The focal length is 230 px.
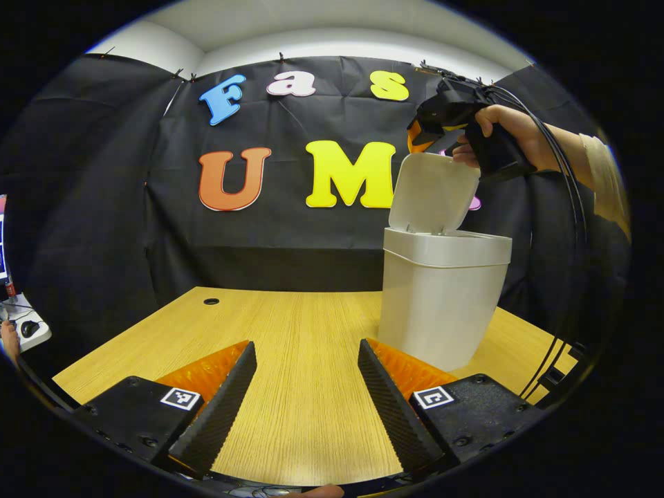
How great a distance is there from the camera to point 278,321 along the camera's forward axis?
0.51 meters

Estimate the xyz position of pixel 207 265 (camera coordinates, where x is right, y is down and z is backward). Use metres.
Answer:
(-0.459, 0.070, -0.721)

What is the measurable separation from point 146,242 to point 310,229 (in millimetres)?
658

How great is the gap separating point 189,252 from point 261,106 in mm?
748

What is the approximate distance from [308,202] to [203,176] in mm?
426

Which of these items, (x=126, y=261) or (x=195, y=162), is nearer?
(x=126, y=261)

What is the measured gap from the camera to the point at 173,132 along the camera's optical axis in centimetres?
62.6

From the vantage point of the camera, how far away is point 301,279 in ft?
2.52

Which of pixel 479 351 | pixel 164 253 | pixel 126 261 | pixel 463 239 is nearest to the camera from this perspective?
pixel 463 239

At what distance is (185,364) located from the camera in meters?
0.28

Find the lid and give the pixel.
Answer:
(434, 190)

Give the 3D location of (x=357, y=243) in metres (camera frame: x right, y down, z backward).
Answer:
(0.089, -0.021, -0.774)

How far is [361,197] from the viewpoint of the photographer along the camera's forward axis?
30.68 inches

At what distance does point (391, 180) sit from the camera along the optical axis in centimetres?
78.1

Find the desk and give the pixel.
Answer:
[286, 339]

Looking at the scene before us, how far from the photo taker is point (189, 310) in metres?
0.50

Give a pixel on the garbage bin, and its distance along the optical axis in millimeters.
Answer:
(442, 304), 260 millimeters

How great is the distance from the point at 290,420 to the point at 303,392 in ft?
0.21

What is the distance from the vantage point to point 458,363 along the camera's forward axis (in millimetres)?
295

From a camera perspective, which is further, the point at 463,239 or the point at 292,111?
the point at 292,111
